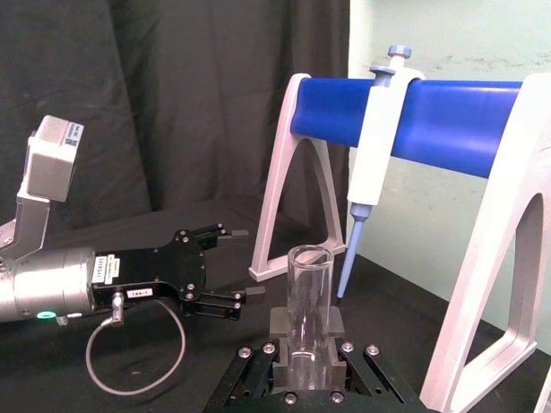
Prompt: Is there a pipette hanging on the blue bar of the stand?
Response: Yes, a white and blue pipette is hanging on the blue bar.

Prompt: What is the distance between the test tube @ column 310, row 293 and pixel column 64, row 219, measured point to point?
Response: Approx. 670 millimeters

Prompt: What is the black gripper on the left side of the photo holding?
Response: Nothing, it is empty.

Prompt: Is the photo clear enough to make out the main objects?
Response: Yes, the photo is reasonably sharp and the main objects are easy to make out.

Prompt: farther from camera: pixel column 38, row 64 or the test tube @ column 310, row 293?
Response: Pixel column 38, row 64

